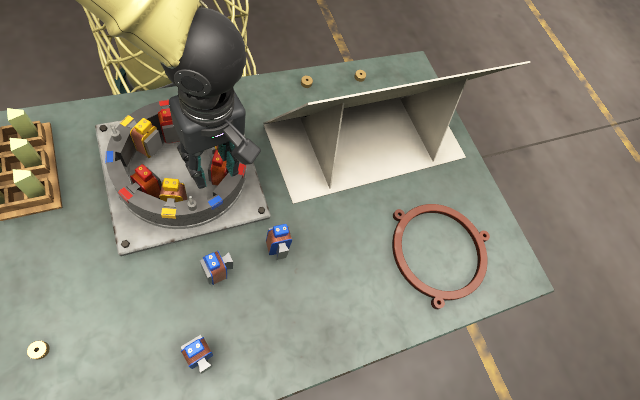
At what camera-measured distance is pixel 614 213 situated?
2061mm

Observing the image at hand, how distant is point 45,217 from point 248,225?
346 mm

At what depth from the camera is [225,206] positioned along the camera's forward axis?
2.465 ft

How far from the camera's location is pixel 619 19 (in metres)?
2.765

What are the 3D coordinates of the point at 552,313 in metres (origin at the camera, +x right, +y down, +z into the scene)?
(0.986, 0.481, 1.766)

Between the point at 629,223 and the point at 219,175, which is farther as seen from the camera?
the point at 629,223

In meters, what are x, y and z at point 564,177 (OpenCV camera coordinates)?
(1.230, -0.113, 2.096)

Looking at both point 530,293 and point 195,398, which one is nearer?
point 195,398

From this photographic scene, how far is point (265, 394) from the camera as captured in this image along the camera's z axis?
26.37 inches

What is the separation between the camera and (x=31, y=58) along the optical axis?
179.6cm

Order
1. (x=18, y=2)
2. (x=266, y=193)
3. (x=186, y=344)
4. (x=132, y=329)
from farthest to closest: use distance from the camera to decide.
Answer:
(x=18, y=2) > (x=266, y=193) > (x=132, y=329) > (x=186, y=344)

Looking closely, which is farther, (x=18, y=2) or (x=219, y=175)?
(x=18, y=2)

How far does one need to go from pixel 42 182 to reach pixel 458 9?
8.076 feet

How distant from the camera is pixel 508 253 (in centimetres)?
86.7

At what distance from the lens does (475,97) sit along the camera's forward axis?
2.210 m

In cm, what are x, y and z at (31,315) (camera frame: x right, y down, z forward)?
(-45.2, 18.1, 65.3)

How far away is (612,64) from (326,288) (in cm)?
271.1

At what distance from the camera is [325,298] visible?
0.754m

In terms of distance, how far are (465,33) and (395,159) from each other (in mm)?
1864

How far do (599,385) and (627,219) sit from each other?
0.854 meters

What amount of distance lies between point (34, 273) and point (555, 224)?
2033 mm

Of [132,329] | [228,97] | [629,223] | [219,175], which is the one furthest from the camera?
[629,223]

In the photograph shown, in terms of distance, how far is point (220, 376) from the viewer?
2.192 feet
